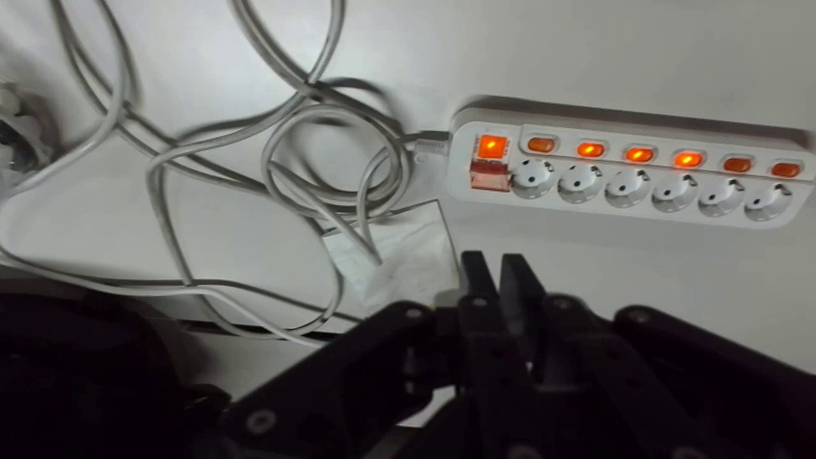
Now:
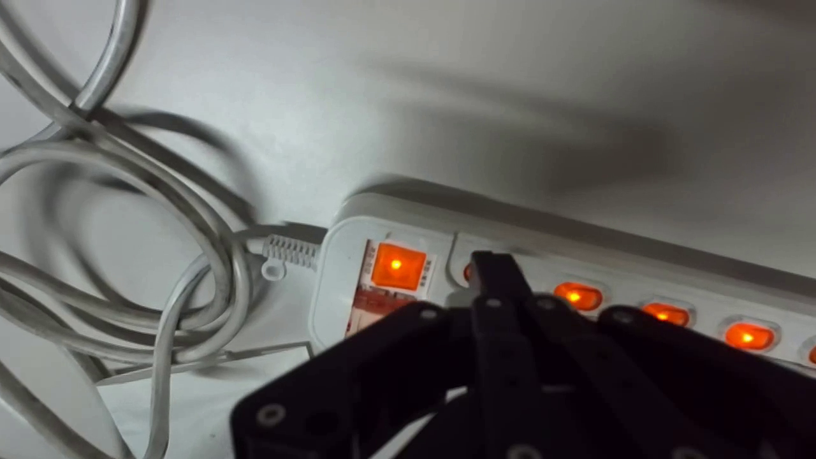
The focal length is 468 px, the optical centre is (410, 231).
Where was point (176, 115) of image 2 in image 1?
[357, 78]
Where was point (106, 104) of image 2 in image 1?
[320, 78]
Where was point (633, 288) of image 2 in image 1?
[621, 142]
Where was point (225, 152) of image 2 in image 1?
[383, 96]
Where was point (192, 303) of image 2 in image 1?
[371, 184]
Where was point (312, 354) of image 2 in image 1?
[440, 206]
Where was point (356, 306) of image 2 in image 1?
[471, 170]
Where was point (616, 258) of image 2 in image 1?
[613, 126]
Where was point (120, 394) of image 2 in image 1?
[335, 241]
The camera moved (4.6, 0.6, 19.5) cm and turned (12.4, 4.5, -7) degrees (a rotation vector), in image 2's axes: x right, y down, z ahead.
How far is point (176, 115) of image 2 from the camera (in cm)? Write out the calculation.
In image 1: (357, 78)
Lens distortion: small
With the camera's turn undone = (357, 78) rotated by (-12.4, -4.5, 7) degrees = (335, 176)
Parallax in x = 335 - 176 = 159 px
Pixels from centre = 335 - 410 = -75 px
Depth = (focal length * move right - pixels from centre * move ahead) / parallax = (468 * 4.6 - (-75) * 19.5) / 159 = (2152.8 - (-1462.5)) / 159 = 3615.3 / 159 = 22.7 cm
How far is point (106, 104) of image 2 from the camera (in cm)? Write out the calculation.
In image 1: (320, 78)
Lens distortion: small
With the camera's turn undone = (320, 78) rotated by (-12.4, -4.5, 7) degrees = (299, 171)
Parallax in x = 299 - 106 = 193 px
Pixels from centre = 299 - 410 = -111 px
Depth = (focal length * move right - pixels from centre * move ahead) / parallax = (468 * 4.6 - (-111) * 19.5) / 193 = (2152.8 - (-2164.5)) / 193 = 4317.3 / 193 = 22.4 cm
